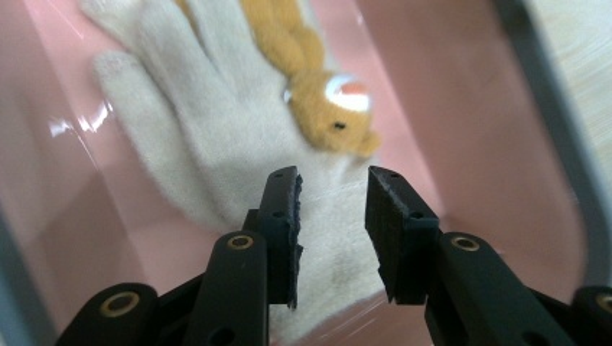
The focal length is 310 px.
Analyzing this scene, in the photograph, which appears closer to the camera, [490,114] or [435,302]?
[435,302]

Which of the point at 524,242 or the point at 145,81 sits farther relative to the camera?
the point at 524,242

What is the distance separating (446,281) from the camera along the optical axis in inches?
2.51

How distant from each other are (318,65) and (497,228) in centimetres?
13.4

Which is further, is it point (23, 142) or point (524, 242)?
point (524, 242)

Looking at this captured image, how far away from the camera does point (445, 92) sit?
17.3 centimetres

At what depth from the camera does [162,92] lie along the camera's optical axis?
0.139 m

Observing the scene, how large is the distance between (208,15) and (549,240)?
7.69 inches

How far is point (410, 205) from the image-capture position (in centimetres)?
7.9

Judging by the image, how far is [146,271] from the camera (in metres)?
0.154

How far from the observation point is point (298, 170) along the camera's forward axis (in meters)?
0.131

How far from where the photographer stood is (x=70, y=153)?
14.4 cm

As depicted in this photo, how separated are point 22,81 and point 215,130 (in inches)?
3.56

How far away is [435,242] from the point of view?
0.074 m

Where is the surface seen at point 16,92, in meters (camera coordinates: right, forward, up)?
(-0.123, 0.132, 0.034)

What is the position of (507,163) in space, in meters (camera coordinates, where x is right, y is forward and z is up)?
(0.101, 0.157, 0.005)

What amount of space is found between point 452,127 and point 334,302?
11.6cm

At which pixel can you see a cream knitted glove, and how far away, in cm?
[195, 144], 12.4 cm
